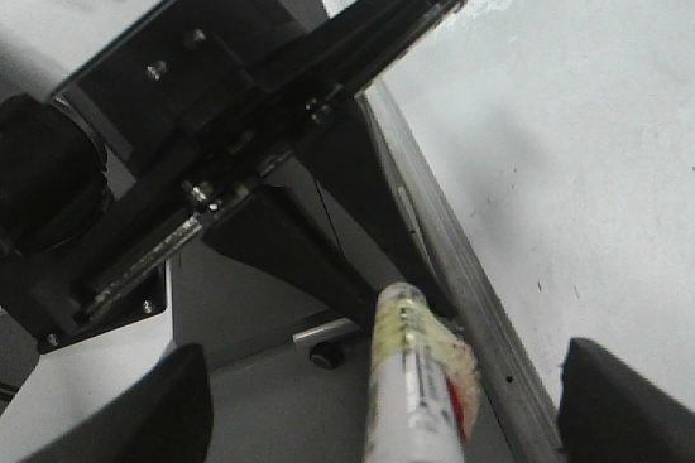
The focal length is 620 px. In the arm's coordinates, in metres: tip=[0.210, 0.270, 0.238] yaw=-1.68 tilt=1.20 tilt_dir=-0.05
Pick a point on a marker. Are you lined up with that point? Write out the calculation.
Marker: at (417, 423)
Spot straight below the gripper: (393, 388)
Gap right in the image ≈ 0.007 m
Gap up in the image ≈ -0.022 m
Image right, in the arm's axes = (cos(yaw), sin(yaw)) = (cos(-1.68), sin(-1.68)) = (-0.109, -0.994)
Image up, in the arm's axes = (-sin(yaw), cos(yaw)) = (0.994, -0.109)
Move = gap right × image right + gap up × image up = 0.007 × (-0.109, -0.994) + (-0.022) × (0.994, -0.109) = (-0.023, -0.005) m
Goal = tip + move = (0.210, 0.270) + (-0.023, -0.005) = (0.187, 0.265) m
Distance to move = √((-0.023)² + (-0.005)²) = 0.024 m
Lined up (within 0.02 m)? 0.024 ≥ 0.02, so no
